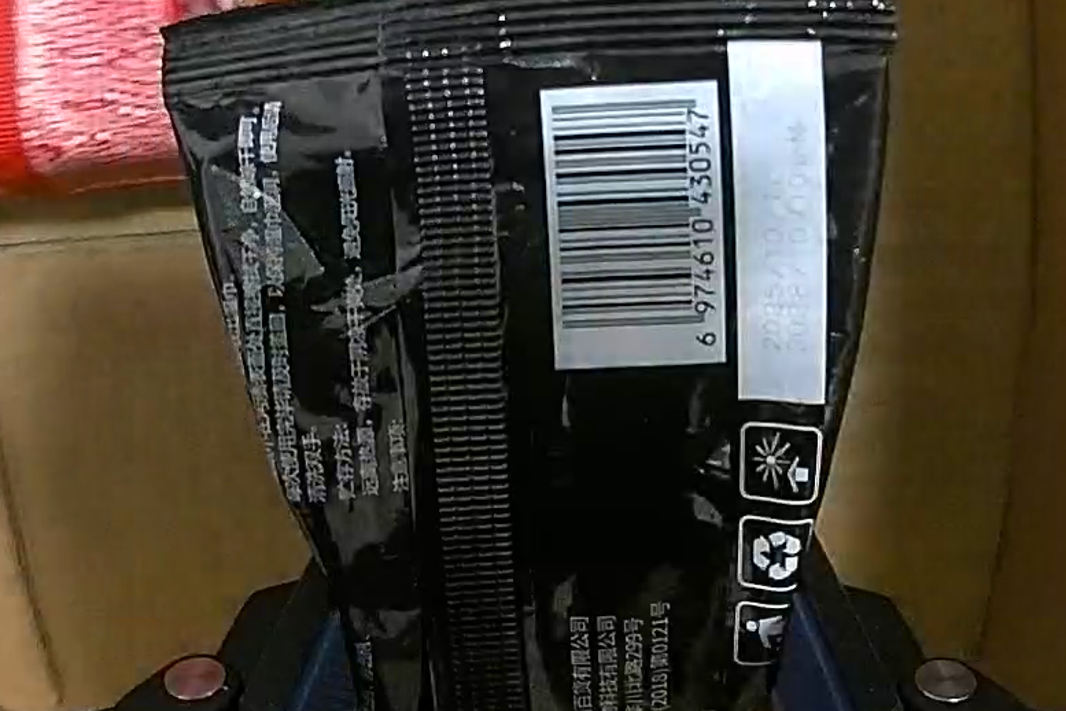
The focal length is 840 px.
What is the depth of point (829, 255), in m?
0.083
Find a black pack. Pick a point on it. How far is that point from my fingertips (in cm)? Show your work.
Where the fingertips would meet: pixel (574, 537), depth ≈ 12.9 cm
Black pack: pixel (539, 236), depth ≈ 8.3 cm
Forward = object depth - fingertip depth = 8.3 - 12.9 = -4.6 cm
Right of the fingertips ≈ -0.4 cm
Down from the fingertips ≈ -4.3 cm
Straight-line distance = √(forward² + right² + down²) = √((-4.6)² + (-0.4)² + (-4.3)²) = 6.3 cm
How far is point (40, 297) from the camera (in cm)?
15.0
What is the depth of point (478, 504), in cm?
9.1
